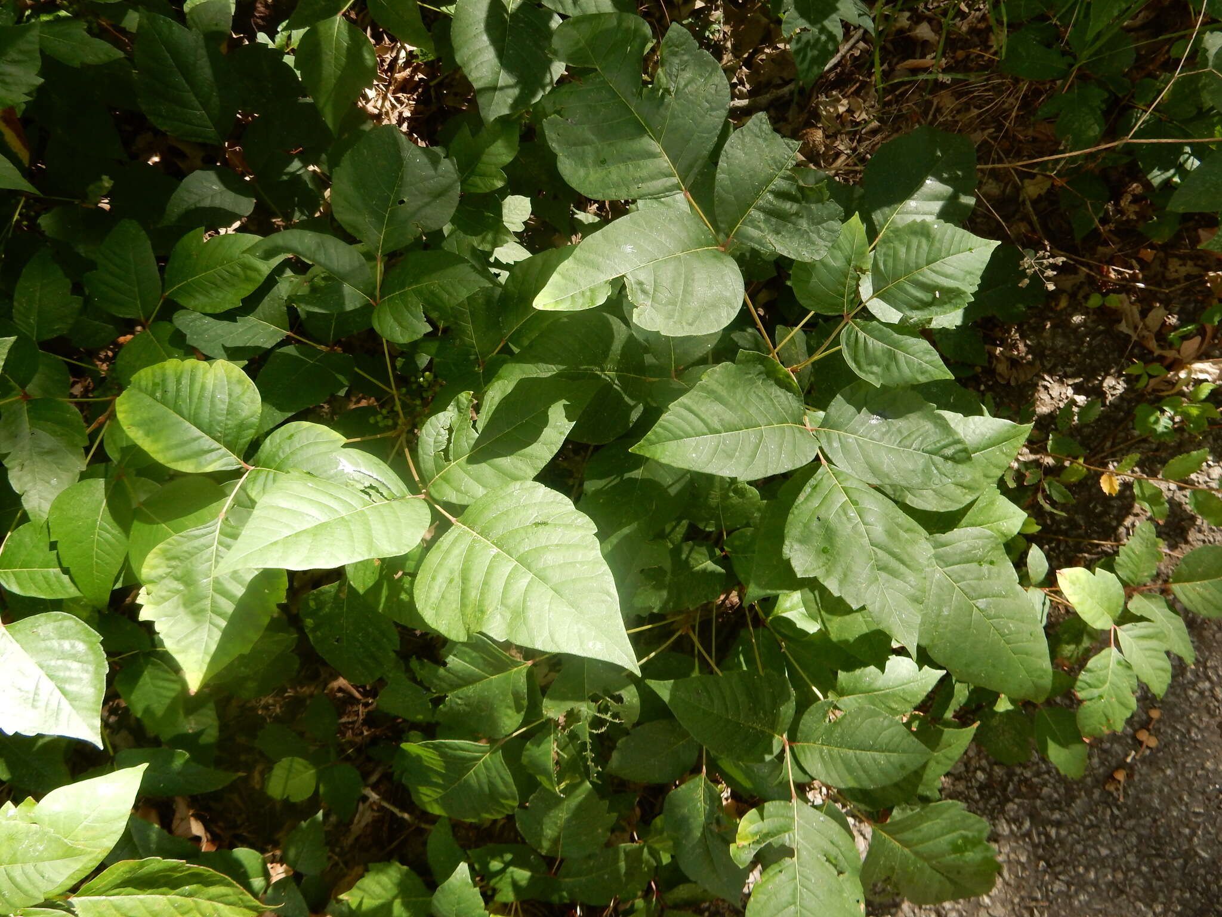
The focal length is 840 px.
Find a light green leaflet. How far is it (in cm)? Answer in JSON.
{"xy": [525, 576], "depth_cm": 38.0}
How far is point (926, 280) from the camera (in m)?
0.434
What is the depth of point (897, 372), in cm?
43.2
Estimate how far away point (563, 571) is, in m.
0.376
